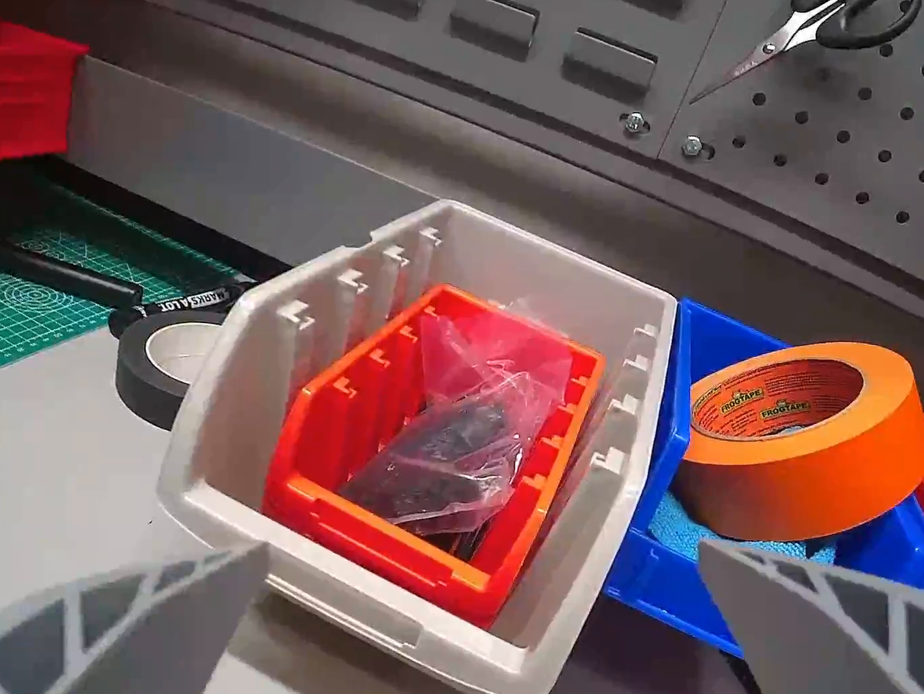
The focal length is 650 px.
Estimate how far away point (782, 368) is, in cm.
31.4
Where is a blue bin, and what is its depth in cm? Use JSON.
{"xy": [894, 546], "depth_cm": 22.5}
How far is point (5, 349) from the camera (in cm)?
37.3
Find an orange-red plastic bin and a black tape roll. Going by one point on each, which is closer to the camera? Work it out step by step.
Orange-red plastic bin: pixel (367, 394), depth ≈ 28.5 cm
Black tape roll: pixel (158, 365), depth ≈ 38.1 cm
Comparison: 28.5 < 38.1
Closer: orange-red plastic bin
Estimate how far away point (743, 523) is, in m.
0.252
